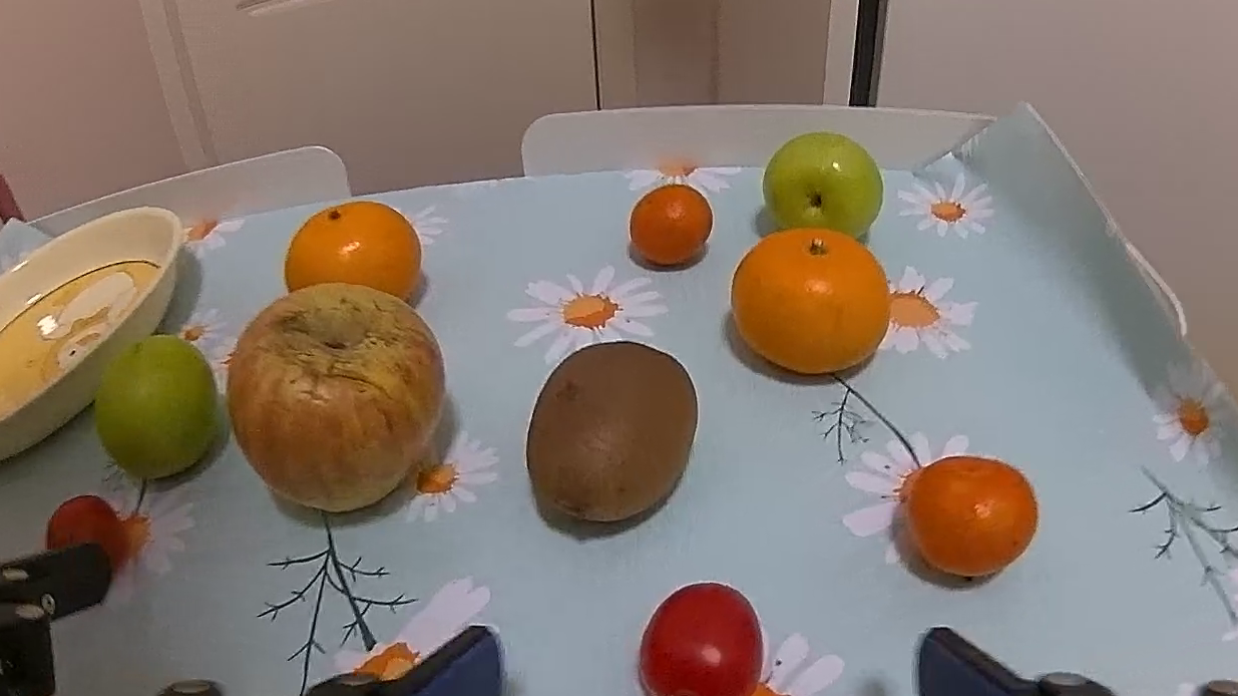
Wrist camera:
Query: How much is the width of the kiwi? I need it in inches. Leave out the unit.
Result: 1.9
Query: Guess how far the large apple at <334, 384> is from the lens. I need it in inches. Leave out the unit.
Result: 7.5
